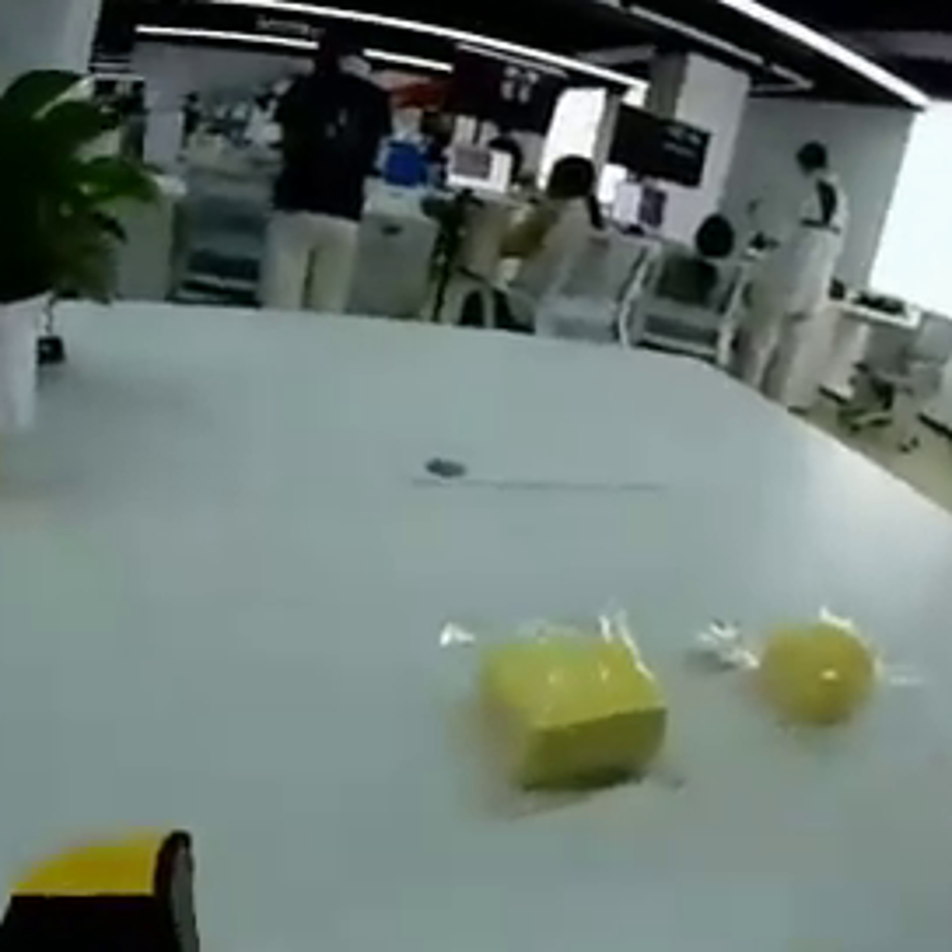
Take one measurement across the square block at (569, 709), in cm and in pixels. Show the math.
Physical size ≈ 9.3 cm
Edge pixels: (489, 718), (663, 700)
Size in the image = sqrt((663 - 489)^2 + (718 - 700)^2) = 175 px
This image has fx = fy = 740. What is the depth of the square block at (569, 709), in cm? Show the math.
Depth = focal length * physical size / size in the image = 740 * 9.3 / 175 = 39.3 cm
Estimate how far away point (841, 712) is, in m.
0.460
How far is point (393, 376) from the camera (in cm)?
92.5
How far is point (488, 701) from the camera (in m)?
0.385
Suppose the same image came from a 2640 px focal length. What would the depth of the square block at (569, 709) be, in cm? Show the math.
Depth = focal length * physical size / size in the image = 2640 * 9.3 / 175 = 140.3 cm
